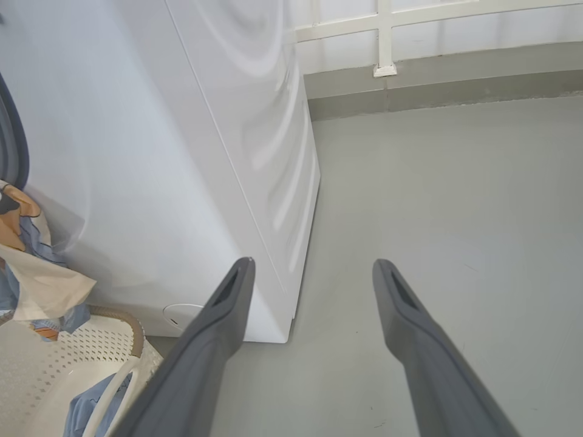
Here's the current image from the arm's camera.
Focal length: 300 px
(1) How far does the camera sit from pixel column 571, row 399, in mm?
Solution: Approx. 301 millimeters.
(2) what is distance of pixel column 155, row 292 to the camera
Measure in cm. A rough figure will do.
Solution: Approx. 36 centimeters.
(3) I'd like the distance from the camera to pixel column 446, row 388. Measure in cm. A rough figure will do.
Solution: Approx. 6 centimeters.
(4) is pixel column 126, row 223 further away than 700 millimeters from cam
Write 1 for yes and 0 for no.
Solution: 0
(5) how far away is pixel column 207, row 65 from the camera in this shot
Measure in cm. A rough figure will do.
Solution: Approx. 24 centimeters.
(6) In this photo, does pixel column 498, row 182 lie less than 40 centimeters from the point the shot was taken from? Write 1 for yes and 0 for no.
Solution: 0
